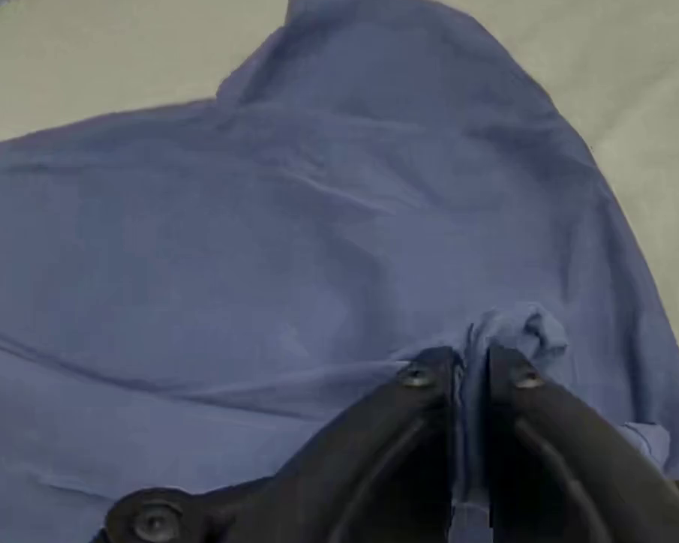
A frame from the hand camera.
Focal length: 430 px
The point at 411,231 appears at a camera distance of 17.3 cm.
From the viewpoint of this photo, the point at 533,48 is 21.2 cm away.
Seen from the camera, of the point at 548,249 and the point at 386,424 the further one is the point at 548,249.
